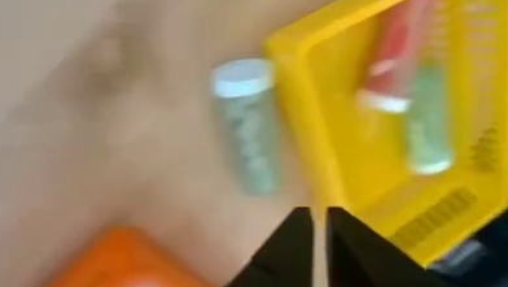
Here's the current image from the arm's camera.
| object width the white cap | 20 millimetres |
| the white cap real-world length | 30 millimetres |
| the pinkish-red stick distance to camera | 225 millimetres |
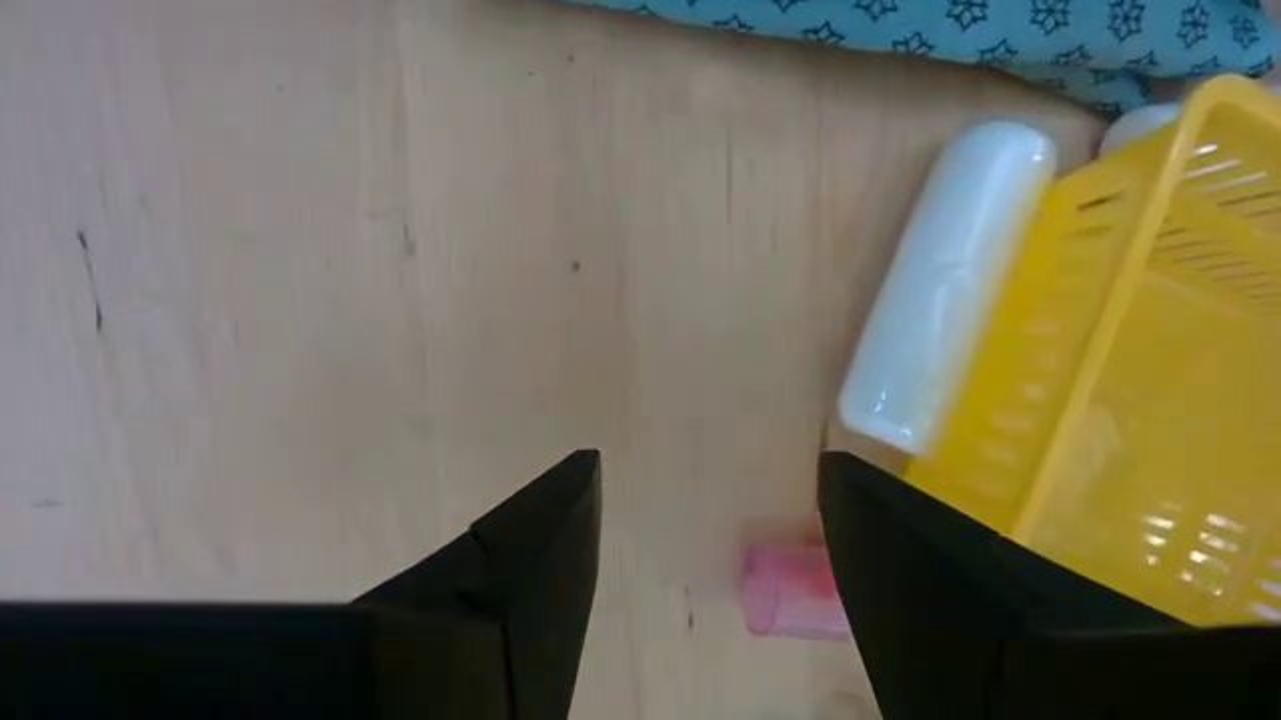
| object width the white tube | 28 millimetres |
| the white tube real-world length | 91 millimetres |
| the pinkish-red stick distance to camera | 188 millimetres |
